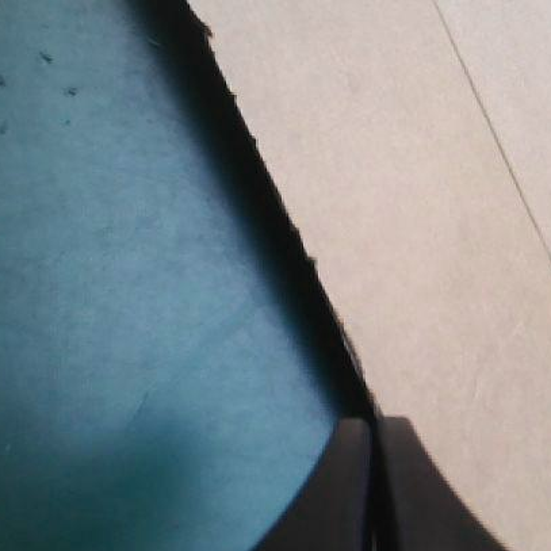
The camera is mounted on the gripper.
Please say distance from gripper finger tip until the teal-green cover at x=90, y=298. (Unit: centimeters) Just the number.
10.1
